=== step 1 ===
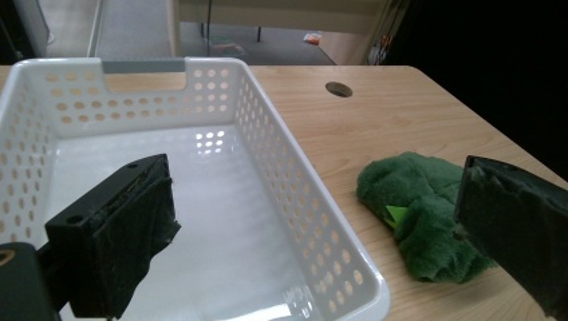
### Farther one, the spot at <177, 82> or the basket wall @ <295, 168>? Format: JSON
{"result": "spot at <177, 82>"}

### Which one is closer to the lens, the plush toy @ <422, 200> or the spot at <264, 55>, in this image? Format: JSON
{"result": "plush toy @ <422, 200>"}

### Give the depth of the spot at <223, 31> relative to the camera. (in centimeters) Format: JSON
{"result_cm": 218.6}

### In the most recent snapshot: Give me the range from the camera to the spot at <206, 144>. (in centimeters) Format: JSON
{"result_cm": 34.2}

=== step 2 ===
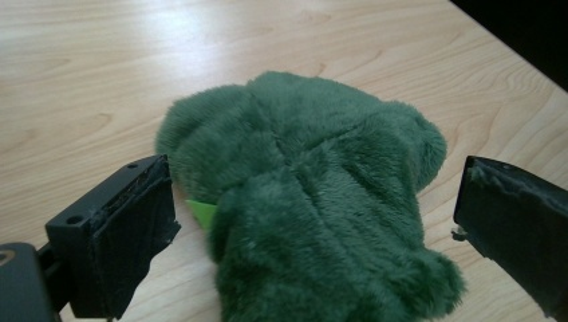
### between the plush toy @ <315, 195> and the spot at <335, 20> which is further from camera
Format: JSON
{"result": "spot at <335, 20>"}

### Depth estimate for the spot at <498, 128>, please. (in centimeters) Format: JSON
{"result_cm": 23.7}

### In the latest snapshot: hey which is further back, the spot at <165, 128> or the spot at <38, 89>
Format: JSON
{"result": "spot at <38, 89>"}

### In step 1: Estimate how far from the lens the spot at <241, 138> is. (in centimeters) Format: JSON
{"result_cm": 35.5}

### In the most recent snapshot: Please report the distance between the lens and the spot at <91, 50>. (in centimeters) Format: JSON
{"result_cm": 21.9}

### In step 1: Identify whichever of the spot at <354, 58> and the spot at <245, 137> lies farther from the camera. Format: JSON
{"result": "spot at <354, 58>"}

